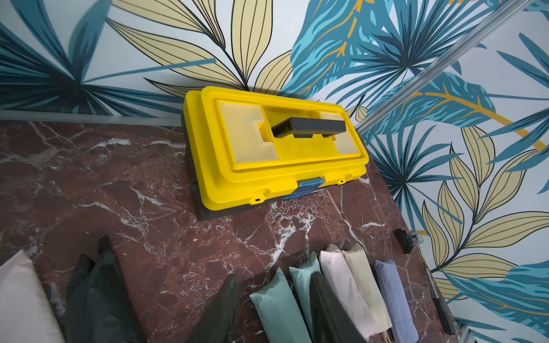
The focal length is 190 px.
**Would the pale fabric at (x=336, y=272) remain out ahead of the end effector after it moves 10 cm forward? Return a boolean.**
true

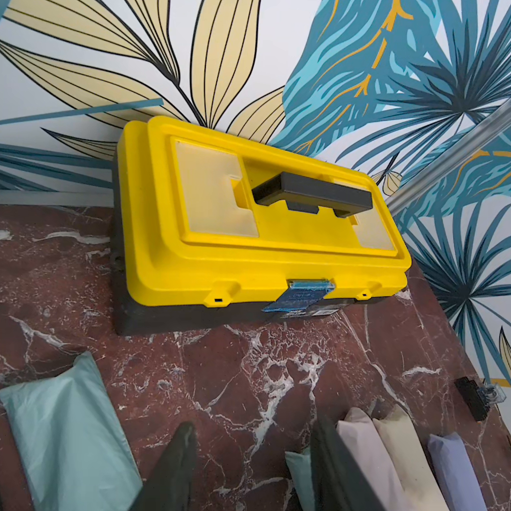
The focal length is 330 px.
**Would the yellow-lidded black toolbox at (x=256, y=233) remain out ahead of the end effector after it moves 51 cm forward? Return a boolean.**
false

